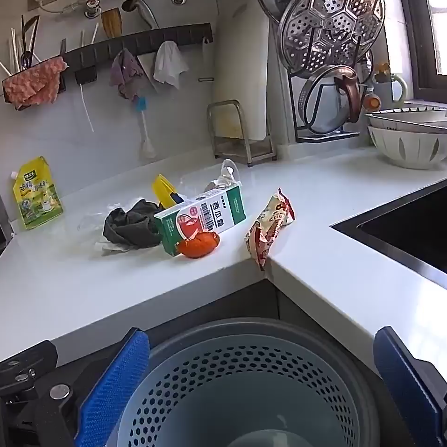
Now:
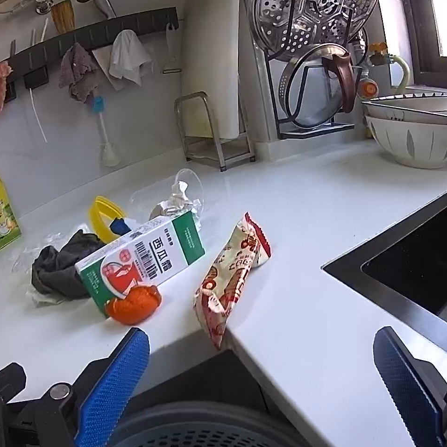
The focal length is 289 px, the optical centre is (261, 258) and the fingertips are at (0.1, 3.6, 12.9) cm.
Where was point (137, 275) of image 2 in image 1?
[200, 226]
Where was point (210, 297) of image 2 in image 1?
[260, 233]
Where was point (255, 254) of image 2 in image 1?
[285, 214]
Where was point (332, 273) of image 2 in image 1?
[339, 230]
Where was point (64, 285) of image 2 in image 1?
[136, 234]
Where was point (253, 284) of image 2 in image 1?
[283, 234]
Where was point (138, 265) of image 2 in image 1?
[201, 219]
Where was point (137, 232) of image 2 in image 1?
[201, 197]
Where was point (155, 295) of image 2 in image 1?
[215, 238]
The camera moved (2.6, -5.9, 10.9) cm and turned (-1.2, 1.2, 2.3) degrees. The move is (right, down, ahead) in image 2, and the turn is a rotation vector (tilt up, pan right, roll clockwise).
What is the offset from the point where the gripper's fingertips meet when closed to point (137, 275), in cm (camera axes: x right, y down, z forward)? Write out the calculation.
In image 1: (200, 226)
Lens distortion: too large to triangulate
Depth: about 24.1 cm
Right of the camera: about -11.1 cm
Down from the camera: about 1.6 cm
From the fingertips = (right, down, depth) - fingertips = (-11.1, 1.6, 24.1) - (0.1, 3.6, 12.9) = (-11.2, -2.0, 11.2) cm
Between the fingers? no
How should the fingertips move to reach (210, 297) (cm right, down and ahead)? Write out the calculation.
In image 1: (260, 233)
Lens distortion: small
Corrected for the turn = (260, 233) rotated by (1.2, -1.2, -2.3) degrees = (253, 227)
Shift in y = 227 - 297 = -70 px
Pixels from centre = 227 - 258 = -31 px
Depth = (focal length * move down - pixels from centre * move ahead) / shift = (289 * (-5.9) - (-31) * 10.9) / (-70) = (-1705.1 - (-337.9)) / (-70) = -1367.2 / (-70) = 19.5 cm
Right of the camera = (x - centre x) * depth / focal length = (210 - 261) * 19.5 / 289 = -3.4 cm
Down from the camera = (y - centre y) * depth / focal length = (297 - 258) * 19.5 / 289 = 2.6 cm
From the fingertips = (right, down, depth) - fingertips = (-3.4, 2.6, 19.5) - (0.1, 3.6, 12.9) = (-3.5, -1.0, 6.6) cm
Between the fingers? no
